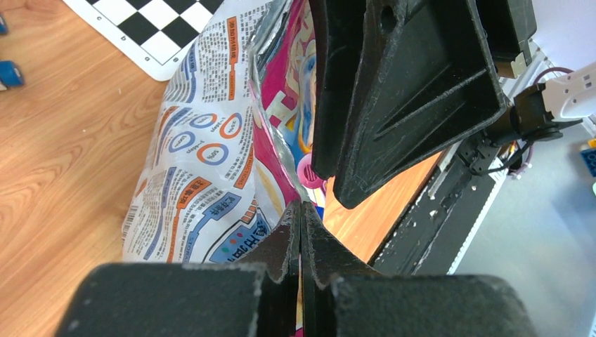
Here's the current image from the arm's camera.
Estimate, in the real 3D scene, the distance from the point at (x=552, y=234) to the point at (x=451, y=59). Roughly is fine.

About 27 in apart.

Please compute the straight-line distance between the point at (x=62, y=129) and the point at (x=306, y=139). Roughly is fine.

Roughly 12 in.

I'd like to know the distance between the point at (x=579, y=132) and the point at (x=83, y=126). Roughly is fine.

The distance is about 38 in.

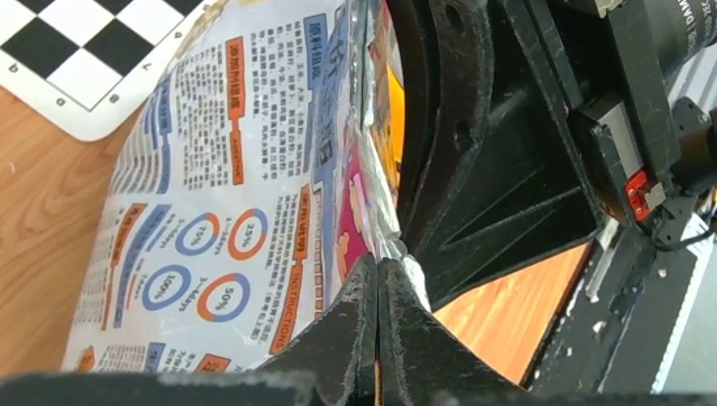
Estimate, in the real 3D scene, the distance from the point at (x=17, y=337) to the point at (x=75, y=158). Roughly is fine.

About 5 in apart.

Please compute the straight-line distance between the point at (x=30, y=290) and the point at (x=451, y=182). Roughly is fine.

Roughly 13 in.

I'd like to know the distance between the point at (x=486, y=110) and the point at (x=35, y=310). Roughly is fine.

The distance is about 13 in.

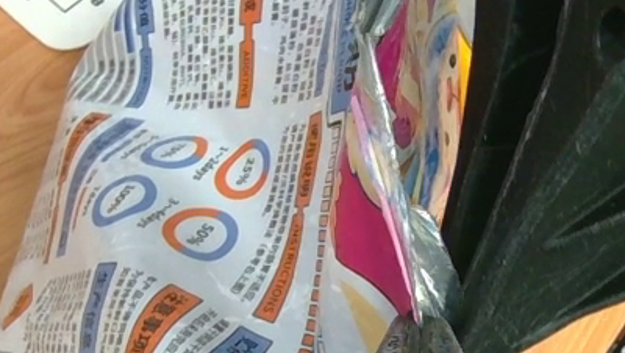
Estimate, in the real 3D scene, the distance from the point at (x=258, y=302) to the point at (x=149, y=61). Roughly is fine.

About 5 in apart.

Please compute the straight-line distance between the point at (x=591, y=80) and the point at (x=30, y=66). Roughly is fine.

Roughly 14 in.

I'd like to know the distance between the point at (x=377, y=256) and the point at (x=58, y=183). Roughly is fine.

The distance is about 7 in.

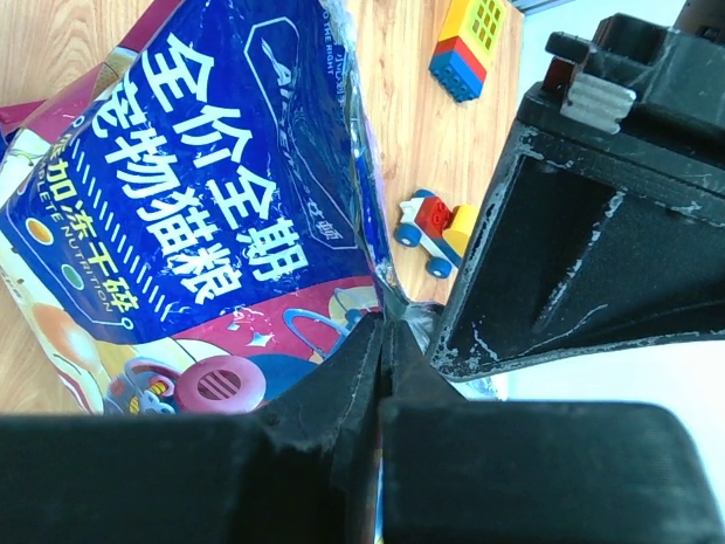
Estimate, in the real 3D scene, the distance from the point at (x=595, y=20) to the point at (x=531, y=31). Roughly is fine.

About 4 in apart.

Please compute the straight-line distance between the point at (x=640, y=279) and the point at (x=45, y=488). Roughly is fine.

Roughly 5 in.

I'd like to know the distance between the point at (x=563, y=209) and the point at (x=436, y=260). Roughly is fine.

The distance is about 18 in.

